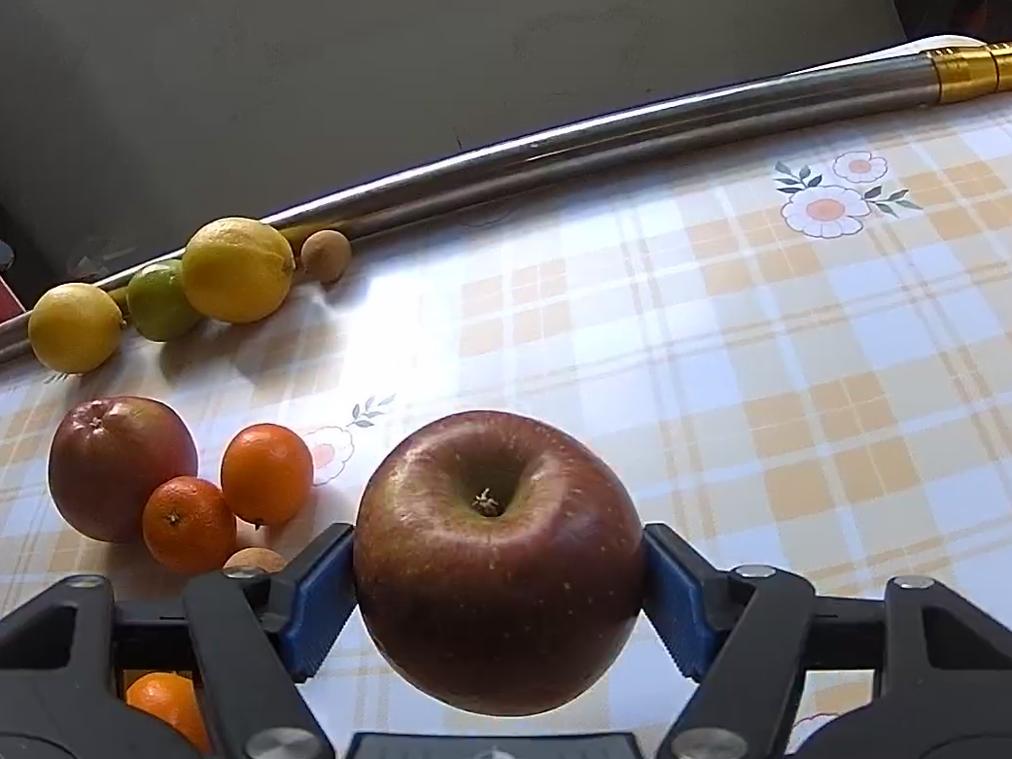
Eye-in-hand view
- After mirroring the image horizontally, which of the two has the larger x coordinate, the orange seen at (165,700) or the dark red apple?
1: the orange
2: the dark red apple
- 1
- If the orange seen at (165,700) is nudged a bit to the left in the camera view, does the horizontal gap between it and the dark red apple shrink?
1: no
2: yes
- 1
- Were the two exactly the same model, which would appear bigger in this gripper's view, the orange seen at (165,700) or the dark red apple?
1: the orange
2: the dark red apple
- 2
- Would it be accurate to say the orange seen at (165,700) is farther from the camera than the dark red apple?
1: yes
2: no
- 1
